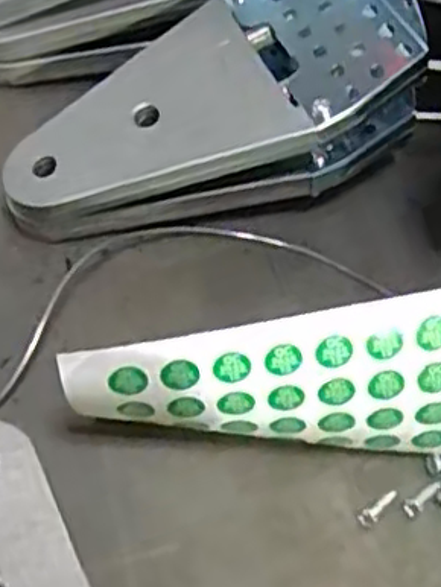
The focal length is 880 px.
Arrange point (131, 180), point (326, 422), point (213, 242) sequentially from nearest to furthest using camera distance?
point (326, 422) < point (131, 180) < point (213, 242)

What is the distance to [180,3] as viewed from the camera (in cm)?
31.0

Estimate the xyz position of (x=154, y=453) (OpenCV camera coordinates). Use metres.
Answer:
(-0.019, 0.046, 0.260)

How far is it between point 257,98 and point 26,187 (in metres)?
0.079

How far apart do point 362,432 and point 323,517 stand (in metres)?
0.028

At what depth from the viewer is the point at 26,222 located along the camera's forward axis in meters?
0.288

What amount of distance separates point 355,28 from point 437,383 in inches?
4.73

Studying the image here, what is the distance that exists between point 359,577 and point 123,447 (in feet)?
0.244

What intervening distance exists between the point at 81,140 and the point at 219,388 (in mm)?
102

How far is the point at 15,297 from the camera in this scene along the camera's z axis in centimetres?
28.5

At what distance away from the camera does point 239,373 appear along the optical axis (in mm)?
224

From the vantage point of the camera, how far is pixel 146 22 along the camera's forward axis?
31.8 centimetres

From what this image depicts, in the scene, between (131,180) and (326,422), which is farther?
(131,180)

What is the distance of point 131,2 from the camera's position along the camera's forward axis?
1.018 ft

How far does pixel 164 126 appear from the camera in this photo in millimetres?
280

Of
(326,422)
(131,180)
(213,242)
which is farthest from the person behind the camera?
(213,242)

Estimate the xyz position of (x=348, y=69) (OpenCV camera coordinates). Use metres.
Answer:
(0.041, -0.071, 0.275)

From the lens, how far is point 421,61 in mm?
273

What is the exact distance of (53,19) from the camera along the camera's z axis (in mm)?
313

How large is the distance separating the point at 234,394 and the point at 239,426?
16mm

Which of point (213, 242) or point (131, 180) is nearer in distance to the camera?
point (131, 180)

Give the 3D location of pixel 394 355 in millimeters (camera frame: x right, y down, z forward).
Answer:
(44, 16, 227)
